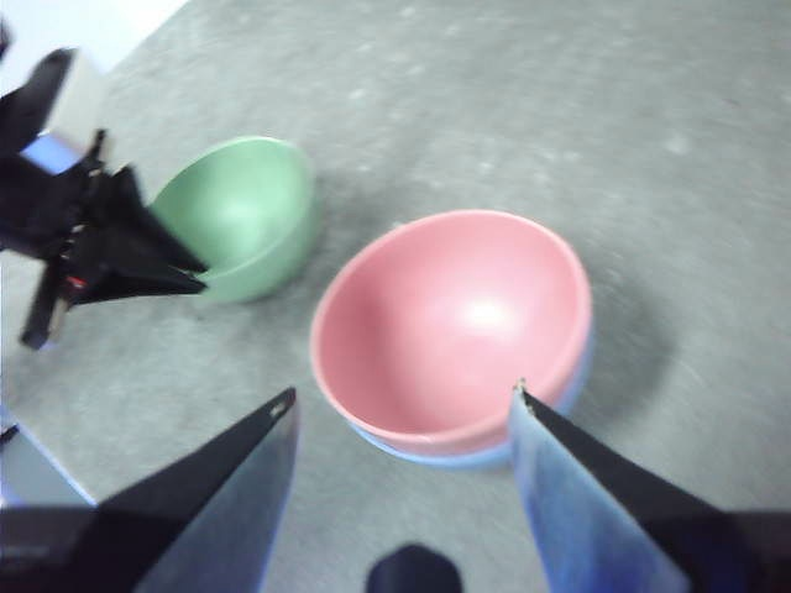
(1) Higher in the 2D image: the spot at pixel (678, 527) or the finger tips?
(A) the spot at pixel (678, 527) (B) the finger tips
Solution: B
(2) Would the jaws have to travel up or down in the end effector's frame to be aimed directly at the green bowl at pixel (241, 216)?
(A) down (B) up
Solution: A
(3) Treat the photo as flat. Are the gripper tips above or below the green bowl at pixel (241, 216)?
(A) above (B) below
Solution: B
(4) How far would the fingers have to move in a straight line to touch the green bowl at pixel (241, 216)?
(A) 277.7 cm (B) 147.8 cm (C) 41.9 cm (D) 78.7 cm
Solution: C
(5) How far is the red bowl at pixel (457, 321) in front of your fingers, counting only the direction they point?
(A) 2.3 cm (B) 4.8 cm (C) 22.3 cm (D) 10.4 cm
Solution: C
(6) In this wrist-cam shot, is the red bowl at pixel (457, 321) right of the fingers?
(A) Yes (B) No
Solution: A
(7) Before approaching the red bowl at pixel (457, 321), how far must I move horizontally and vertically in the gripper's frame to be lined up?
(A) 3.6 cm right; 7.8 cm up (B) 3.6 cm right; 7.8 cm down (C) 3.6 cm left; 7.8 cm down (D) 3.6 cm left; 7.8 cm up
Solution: B
